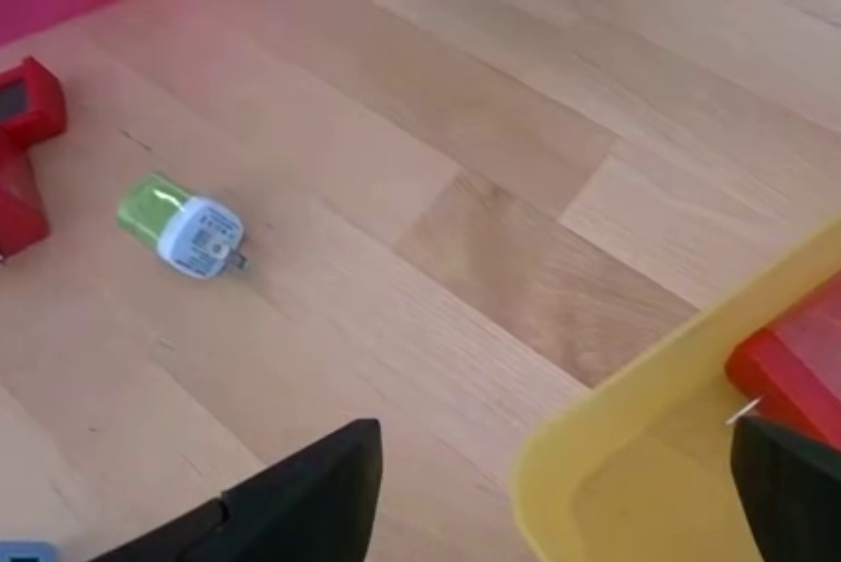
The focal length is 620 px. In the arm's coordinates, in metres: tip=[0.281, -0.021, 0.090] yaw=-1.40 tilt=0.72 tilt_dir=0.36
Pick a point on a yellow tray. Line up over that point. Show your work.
Yellow tray: at (626, 501)
Going straight down, the gripper lands at: (591, 505)
Error right in the image ~ 0.012 m
Error up in the image ~ 0.001 m
Image right, in the arm's axes = (cos(yaw), sin(yaw)) = (cos(-1.40), sin(-1.40)) = (0.170, -0.985)
Image up, in the arm's axes = (-sin(yaw), cos(yaw)) = (0.985, 0.170)
Move = error right * image right + error up * image up = 0.012 * (0.170, -0.985) + 0.001 * (0.985, 0.170) = (0.003, -0.012) m
Goal = tip + move = (0.281, -0.021) + (0.003, -0.012) = (0.284, -0.033) m
Length of the move = sqrt(0.003**2 + (-0.012)**2) = 0.012 m
Lined up already (within 0.02 m)? 0.012 < 0.02, so yes
